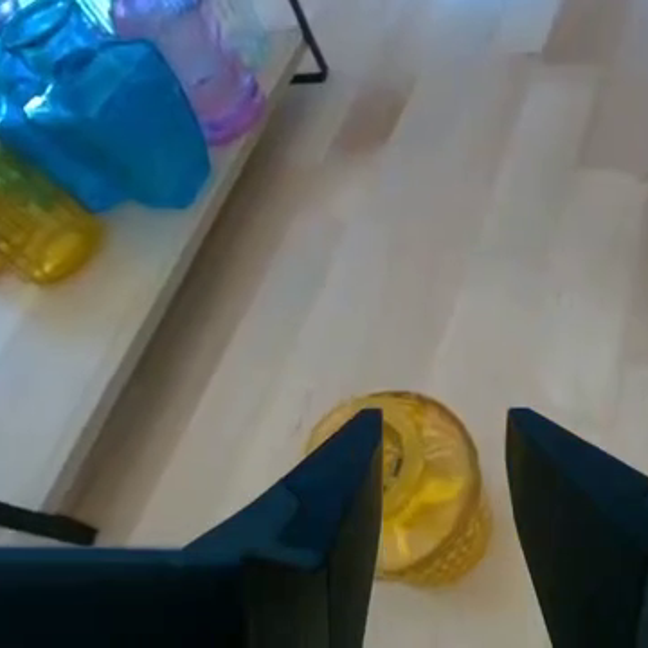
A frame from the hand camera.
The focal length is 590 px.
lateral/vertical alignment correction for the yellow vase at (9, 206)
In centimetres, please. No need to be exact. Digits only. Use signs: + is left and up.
[25, 1]

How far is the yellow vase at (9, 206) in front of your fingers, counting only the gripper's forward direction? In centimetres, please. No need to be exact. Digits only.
27

